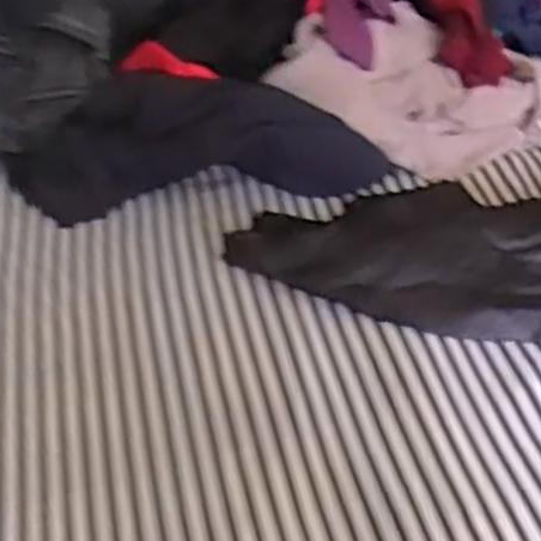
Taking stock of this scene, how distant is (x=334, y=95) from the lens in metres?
0.957

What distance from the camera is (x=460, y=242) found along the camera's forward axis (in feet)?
2.859

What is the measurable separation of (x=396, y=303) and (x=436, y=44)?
1.244 feet

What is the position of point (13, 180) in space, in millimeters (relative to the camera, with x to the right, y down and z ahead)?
(-322, -108, 1028)

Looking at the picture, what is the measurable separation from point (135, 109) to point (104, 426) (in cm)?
34.3

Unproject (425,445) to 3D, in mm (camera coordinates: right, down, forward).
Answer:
(142, 160, 682)

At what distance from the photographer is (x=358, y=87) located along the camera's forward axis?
0.957 meters

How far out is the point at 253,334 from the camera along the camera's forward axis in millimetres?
810

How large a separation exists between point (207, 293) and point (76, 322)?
5.67 inches

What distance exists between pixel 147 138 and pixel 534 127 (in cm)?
50.4

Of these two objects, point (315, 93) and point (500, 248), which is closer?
point (500, 248)

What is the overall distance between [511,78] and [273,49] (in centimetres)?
32.2

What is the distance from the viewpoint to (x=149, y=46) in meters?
0.945

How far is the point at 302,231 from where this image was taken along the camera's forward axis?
0.910 meters

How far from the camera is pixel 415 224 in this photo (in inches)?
36.09

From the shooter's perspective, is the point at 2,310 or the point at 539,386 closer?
the point at 539,386

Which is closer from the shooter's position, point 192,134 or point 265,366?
point 265,366

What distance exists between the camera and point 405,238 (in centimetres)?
88.4

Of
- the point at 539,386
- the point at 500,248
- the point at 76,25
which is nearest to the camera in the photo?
the point at 539,386

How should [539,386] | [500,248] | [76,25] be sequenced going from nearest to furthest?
1. [539,386]
2. [500,248]
3. [76,25]

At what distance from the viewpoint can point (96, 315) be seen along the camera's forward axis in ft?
2.795

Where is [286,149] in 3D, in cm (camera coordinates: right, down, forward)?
(2.2, -14.2, 96.0)

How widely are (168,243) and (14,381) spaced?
24.3cm
